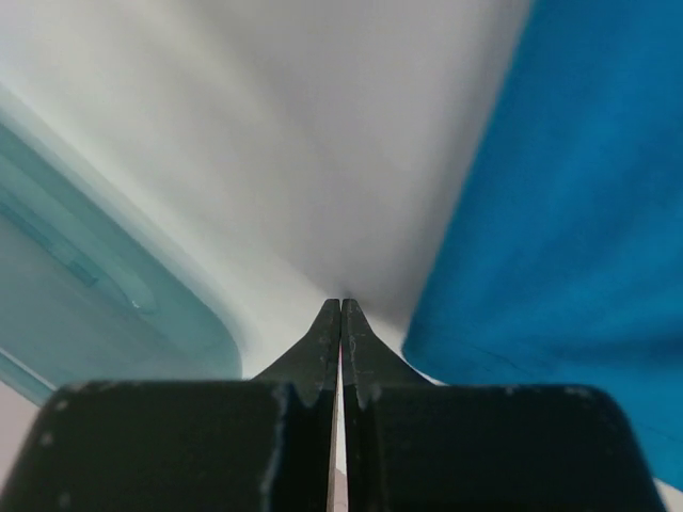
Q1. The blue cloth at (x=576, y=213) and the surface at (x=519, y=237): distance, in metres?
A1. 0.014 m

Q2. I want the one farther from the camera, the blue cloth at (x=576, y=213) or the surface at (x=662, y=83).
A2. The blue cloth at (x=576, y=213)

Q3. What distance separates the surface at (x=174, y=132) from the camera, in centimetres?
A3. 13.4 cm

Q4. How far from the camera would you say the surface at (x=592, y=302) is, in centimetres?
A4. 9.6 cm

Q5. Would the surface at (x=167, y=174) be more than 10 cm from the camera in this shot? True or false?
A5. True

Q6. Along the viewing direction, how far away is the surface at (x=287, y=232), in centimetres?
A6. 14.2 cm

